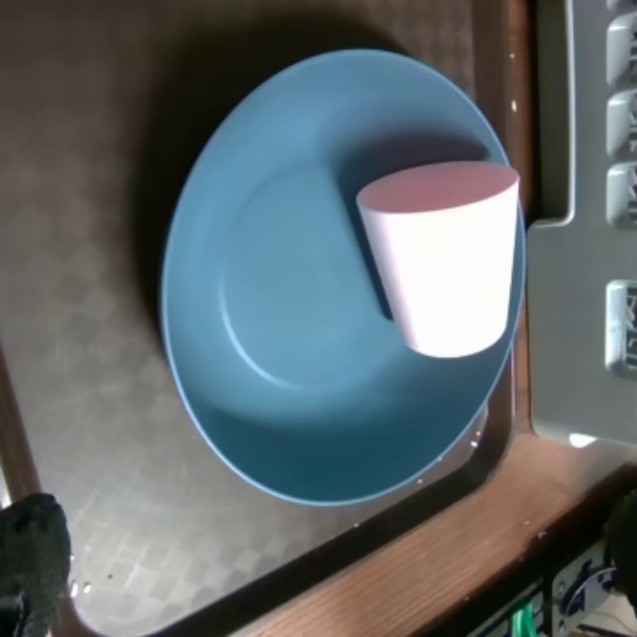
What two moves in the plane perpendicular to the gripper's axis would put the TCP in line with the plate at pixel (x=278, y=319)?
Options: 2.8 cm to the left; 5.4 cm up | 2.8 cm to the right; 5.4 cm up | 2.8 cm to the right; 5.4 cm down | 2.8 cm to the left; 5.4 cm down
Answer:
2.8 cm to the left; 5.4 cm down
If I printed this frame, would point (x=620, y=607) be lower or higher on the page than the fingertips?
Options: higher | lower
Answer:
lower
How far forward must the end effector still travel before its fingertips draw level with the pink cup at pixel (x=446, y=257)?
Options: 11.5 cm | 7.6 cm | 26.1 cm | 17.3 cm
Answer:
17.3 cm
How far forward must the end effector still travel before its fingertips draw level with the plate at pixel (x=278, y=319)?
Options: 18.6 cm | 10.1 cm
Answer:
18.6 cm
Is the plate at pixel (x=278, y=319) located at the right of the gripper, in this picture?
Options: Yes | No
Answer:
No
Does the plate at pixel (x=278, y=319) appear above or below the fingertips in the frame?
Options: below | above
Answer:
above
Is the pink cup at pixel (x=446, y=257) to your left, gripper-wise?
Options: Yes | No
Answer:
No
